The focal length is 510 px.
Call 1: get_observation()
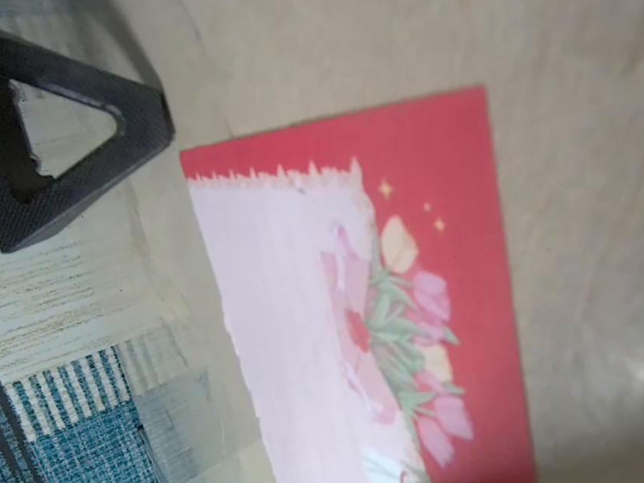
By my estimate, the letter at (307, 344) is 123 millimetres from the camera.
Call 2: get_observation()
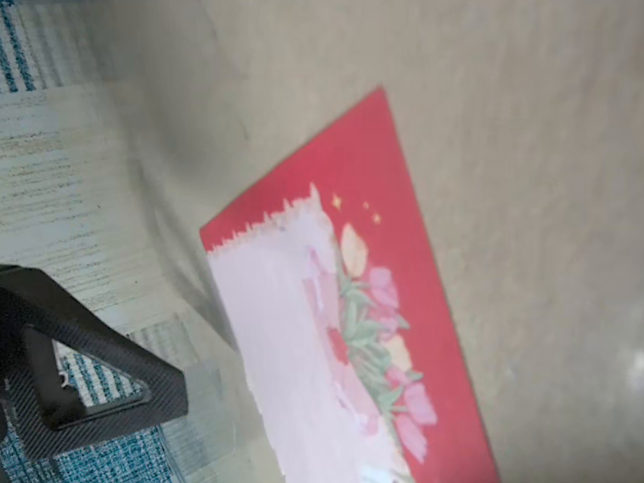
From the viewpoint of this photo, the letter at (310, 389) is 132 millimetres away.
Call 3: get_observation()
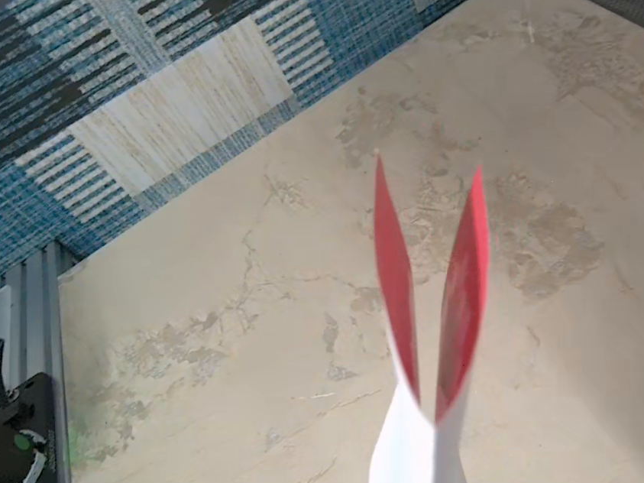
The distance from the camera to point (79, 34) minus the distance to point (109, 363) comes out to 88 millimetres.
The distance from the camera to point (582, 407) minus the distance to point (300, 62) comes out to -423 millimetres.
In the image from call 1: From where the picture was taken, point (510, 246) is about 59 millimetres away.
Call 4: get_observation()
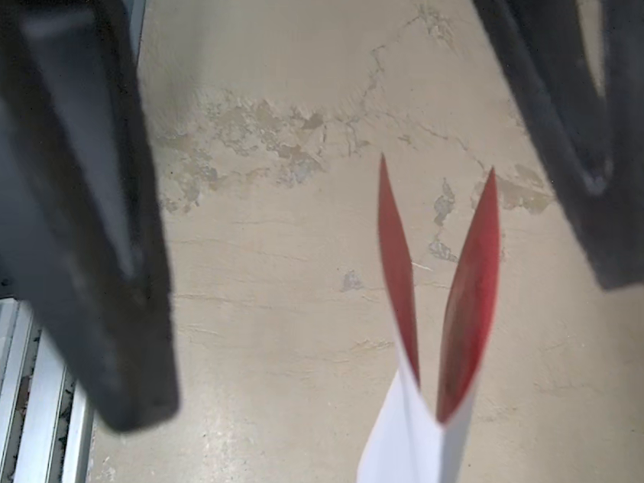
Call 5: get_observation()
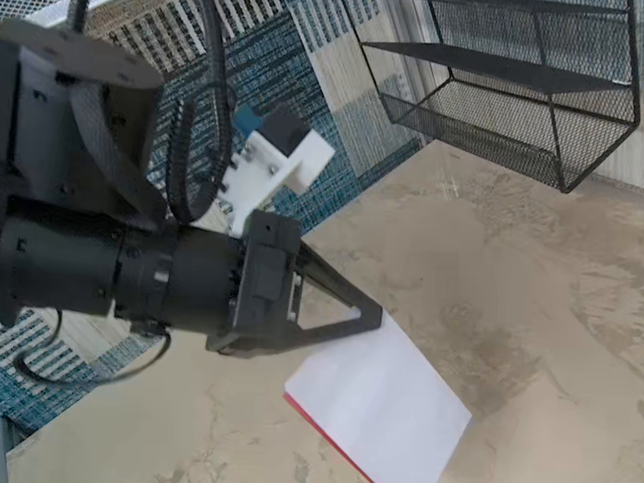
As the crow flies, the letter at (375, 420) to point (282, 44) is 565 millimetres.
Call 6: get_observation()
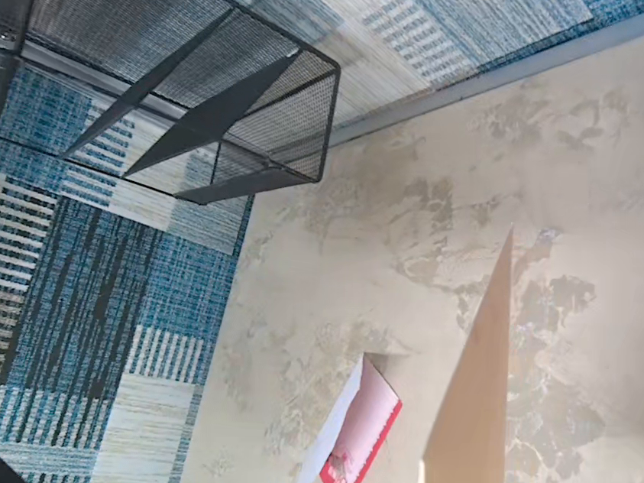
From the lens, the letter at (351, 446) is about 491 millimetres away.
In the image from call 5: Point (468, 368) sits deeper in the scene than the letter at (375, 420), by 143 millimetres.
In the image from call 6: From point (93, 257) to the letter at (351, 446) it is 520 millimetres.
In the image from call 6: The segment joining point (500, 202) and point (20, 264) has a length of 668 millimetres.
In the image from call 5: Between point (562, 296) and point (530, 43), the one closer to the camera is point (562, 296).
